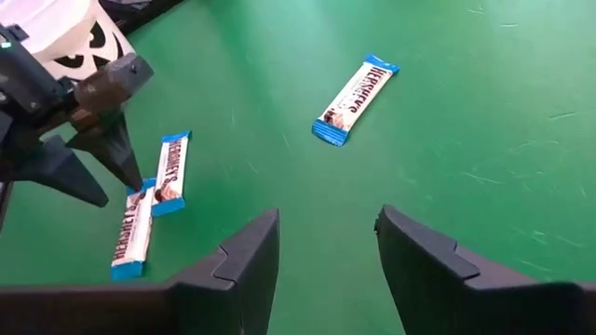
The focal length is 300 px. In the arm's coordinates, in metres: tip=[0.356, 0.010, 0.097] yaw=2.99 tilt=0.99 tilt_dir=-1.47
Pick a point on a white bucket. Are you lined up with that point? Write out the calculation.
White bucket: pixel (77, 41)
Going straight down, the gripper lands at: (378, 280)
Error right in the image ≈ -0.317 m
Error up in the image ≈ 0.289 m
Image right, in the arm's axes = (cos(yaw), sin(yaw)) = (cos(2.99), sin(2.99)) = (-0.989, 0.151)
Image up, in the arm's axes = (-sin(yaw), cos(yaw)) = (-0.151, -0.989)
Move = error right * image right + error up * image up = -0.317 * (-0.989, 0.151) + 0.289 * (-0.151, -0.989) = (0.270, -0.334) m
New position = tip + move = (0.356, 0.010) + (0.270, -0.334) = (0.626, -0.324) m
Distance to move = sqrt(0.270^2 + (-0.334)^2) = 0.429 m
Lined up (within 0.02 m)? 0.429 >= 0.02, so no
